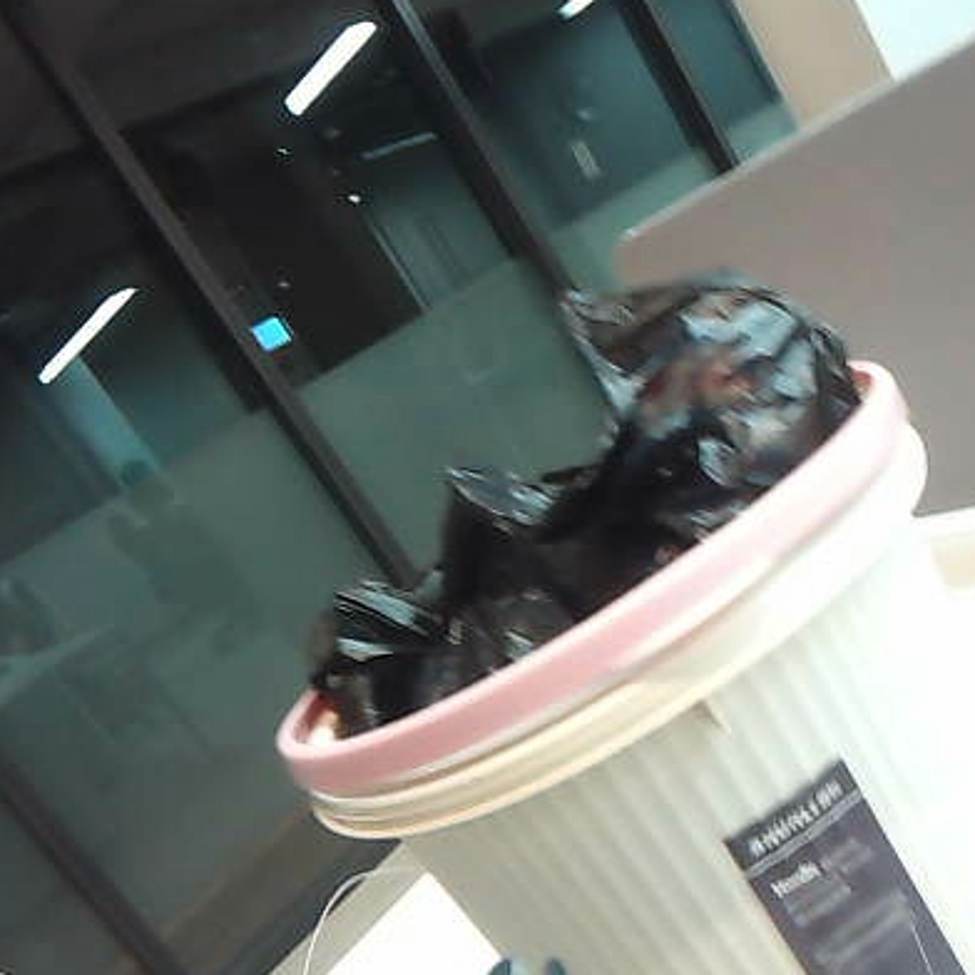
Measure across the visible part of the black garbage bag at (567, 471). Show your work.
Actual size: about 21.6 cm
Opposite edges: (314, 667), (788, 301)
Size in pixels = sqrt((788 - 314)^2 + (667 - 301)^2) = 599 px
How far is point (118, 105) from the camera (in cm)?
312.5
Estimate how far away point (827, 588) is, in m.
0.31
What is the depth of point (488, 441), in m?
3.55
